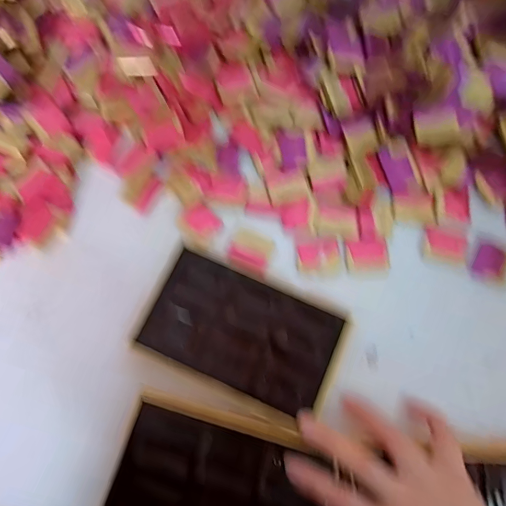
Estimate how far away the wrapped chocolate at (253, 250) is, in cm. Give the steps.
Edge pixels: (230, 242), (269, 259)
Actual size ~ 4.0 cm
Size in the image = sqrt((269 - 230)**2 + (259 - 242)**2) = 43 px
Focal length ~ 380 px
Depth = focal length * actual size / size in the image = 380 * 4.0 / 43 = 35.3 cm
